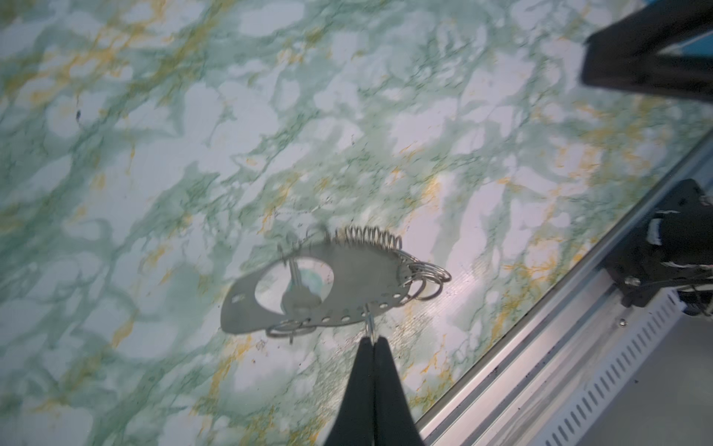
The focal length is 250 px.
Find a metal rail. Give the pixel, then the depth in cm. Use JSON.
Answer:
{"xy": [548, 347], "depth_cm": 29.7}

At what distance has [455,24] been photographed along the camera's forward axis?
0.350 meters

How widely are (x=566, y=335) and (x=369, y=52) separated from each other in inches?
16.26

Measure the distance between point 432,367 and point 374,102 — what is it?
11.72 inches

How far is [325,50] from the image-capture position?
1.031ft

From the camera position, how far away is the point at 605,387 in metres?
0.300

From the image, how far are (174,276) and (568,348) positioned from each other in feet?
1.478

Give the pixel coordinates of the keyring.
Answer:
[358,282]

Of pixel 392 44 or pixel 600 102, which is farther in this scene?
pixel 600 102

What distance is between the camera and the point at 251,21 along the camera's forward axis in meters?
0.305

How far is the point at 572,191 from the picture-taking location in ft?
1.105

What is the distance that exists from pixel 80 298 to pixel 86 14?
287mm

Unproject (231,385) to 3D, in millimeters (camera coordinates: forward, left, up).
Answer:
(243, 138, -164)

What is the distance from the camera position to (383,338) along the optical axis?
87 mm

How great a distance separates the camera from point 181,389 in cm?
23.7

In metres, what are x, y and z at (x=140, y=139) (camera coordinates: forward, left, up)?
(0.266, 0.249, 0.067)

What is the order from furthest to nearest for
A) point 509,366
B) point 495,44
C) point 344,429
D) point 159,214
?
point 495,44, point 509,366, point 159,214, point 344,429

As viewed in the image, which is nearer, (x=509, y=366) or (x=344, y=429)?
(x=344, y=429)

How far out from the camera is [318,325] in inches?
10.25
